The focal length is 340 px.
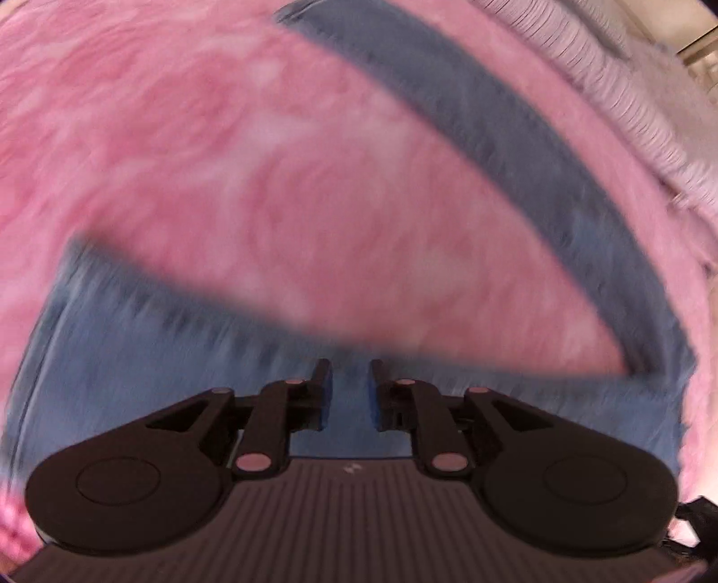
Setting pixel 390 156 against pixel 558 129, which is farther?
pixel 558 129

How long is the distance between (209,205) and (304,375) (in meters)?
0.112

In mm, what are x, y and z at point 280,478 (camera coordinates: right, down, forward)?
(-15, 37, 57)

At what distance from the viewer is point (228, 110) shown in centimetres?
19.7

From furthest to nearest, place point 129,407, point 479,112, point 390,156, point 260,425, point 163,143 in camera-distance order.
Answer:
1. point 479,112
2. point 390,156
3. point 163,143
4. point 129,407
5. point 260,425

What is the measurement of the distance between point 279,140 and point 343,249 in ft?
0.287

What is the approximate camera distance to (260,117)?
20.4cm

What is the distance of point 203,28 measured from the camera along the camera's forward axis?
0.203 metres

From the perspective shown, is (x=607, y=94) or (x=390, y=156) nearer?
(x=390, y=156)

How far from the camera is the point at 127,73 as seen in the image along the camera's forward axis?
0.564ft

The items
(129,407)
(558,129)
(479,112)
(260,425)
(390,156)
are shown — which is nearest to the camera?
(260,425)

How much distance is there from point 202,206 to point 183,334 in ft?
0.246

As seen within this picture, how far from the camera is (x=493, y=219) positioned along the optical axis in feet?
0.860

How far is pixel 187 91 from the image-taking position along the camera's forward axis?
18.8 centimetres

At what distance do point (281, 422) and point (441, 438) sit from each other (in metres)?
0.040

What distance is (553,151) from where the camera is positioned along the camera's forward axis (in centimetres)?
33.1

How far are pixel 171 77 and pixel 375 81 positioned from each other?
0.170 m

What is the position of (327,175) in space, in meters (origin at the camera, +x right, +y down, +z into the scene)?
(-0.019, -0.076, 0.212)

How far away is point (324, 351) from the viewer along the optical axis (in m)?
0.185

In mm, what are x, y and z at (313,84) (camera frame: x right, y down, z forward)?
(-34, -162, 227)

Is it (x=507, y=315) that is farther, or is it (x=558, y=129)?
(x=558, y=129)

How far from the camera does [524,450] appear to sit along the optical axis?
60 millimetres

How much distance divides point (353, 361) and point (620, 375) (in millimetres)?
341
